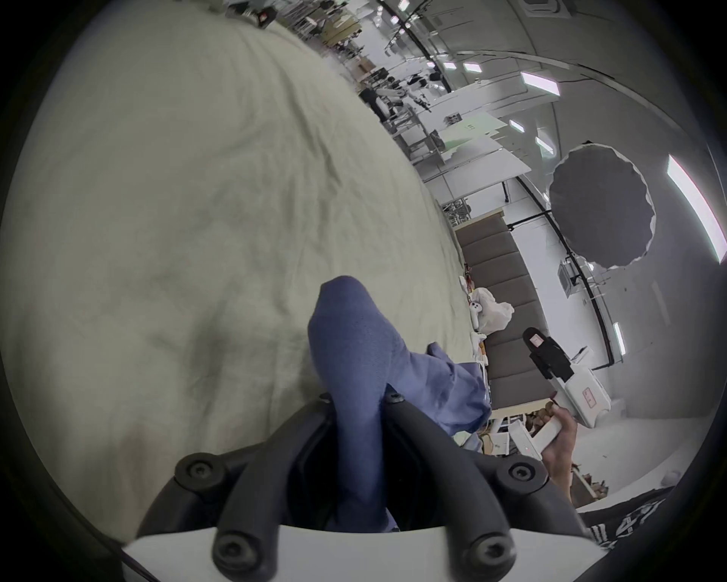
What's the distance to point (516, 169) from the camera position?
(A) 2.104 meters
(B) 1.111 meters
(A) 2.104 meters
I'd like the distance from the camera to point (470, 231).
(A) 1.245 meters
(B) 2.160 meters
(A) 1.245 meters
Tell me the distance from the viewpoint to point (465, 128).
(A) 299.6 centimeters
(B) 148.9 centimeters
(A) 299.6 centimeters
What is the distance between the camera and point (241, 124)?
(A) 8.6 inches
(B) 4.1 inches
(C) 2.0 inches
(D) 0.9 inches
(B) 4.1 inches
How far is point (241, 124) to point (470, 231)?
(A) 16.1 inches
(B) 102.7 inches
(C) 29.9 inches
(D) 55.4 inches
(D) 55.4 inches
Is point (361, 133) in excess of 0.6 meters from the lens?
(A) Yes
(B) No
(B) No
